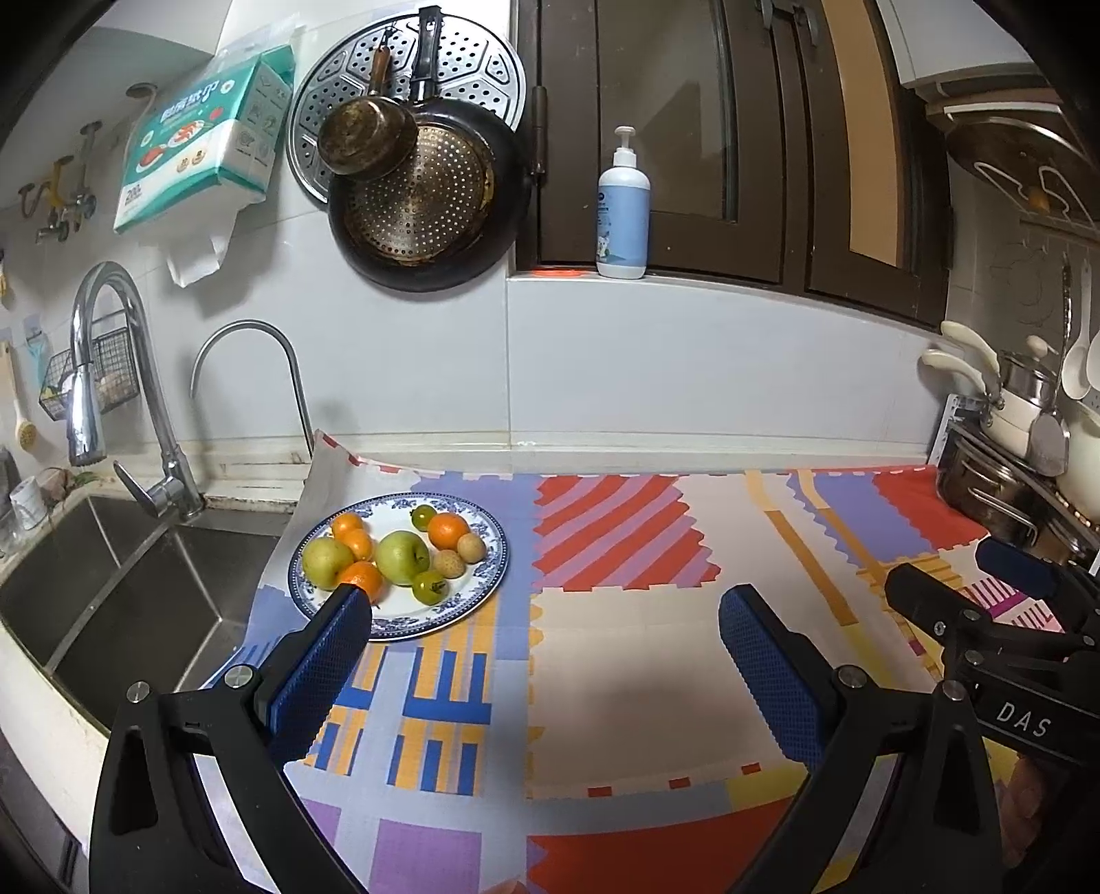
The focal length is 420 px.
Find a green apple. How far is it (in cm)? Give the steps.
Position in the image: (403, 553)
Edge pixels: (384, 537), (417, 574)
Apparent span = √((417 - 384)² + (574 - 537)²) = 50 px
Physical span ≈ 4.3 cm
Distance from the camera = focal length × physical span / apparent span = 420 × 4.3 / 50 = 36.1 cm
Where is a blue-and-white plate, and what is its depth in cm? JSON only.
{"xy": [399, 616], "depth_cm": 32.3}
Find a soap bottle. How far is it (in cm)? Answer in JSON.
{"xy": [624, 188], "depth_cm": 38.5}
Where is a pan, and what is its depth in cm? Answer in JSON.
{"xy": [441, 219], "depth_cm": 36.2}
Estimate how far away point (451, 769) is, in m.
0.212
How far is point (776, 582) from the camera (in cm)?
36.0
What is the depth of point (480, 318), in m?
0.455
